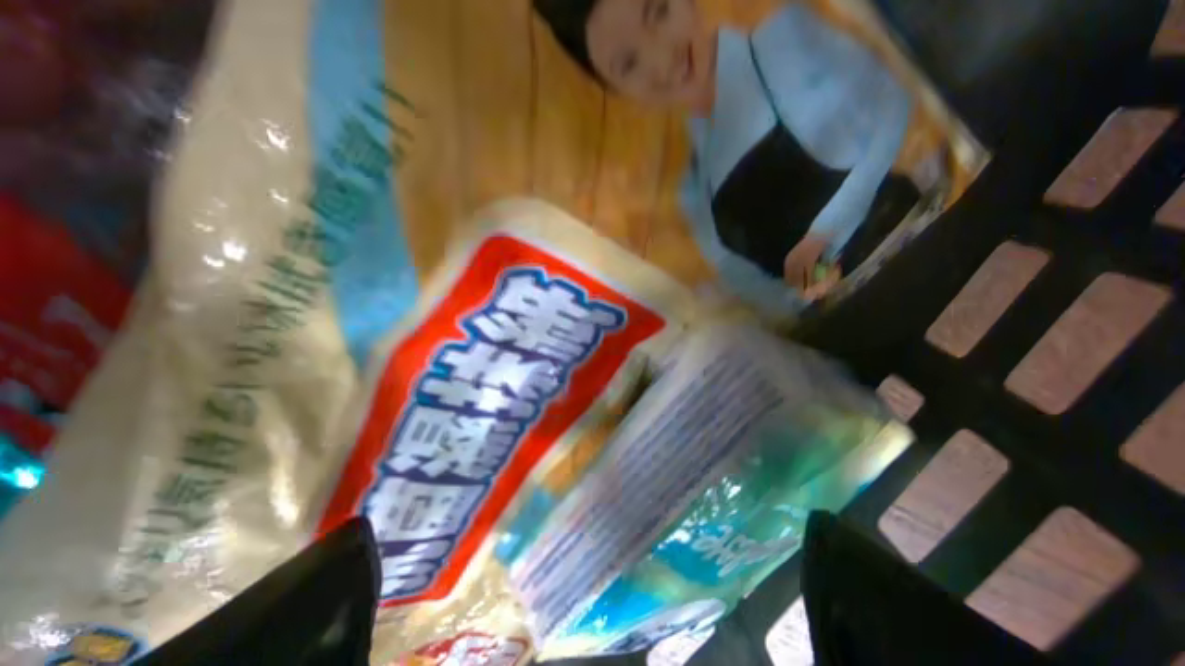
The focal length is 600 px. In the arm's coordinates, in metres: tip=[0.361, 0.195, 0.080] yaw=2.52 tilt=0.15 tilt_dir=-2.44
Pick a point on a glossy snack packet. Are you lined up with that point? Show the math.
Glossy snack packet: pixel (502, 372)
Spot straight below the gripper: (585, 466)
Offset right in the picture ~ -0.015 m
Offset up in the picture ~ 0.024 m
Picture right, in the arm's axes = (cos(yaw), sin(yaw)) = (cos(2.52), sin(2.52)) = (-0.813, 0.582)
Picture up, in the arm's axes = (-sin(yaw), cos(yaw)) = (-0.582, -0.813)
Move = offset right * picture right + offset up * picture up = -0.015 * (-0.813, 0.582) + 0.024 * (-0.582, -0.813) = (-0.002, -0.028) m
Goal = tip + move = (0.361, 0.195) + (-0.002, -0.028) = (0.359, 0.167) m
Length of the move = sqrt((-0.002)**2 + (-0.028)**2) = 0.028 m
Lined up (within 0.02 m)? 0.028 >= 0.02, so no
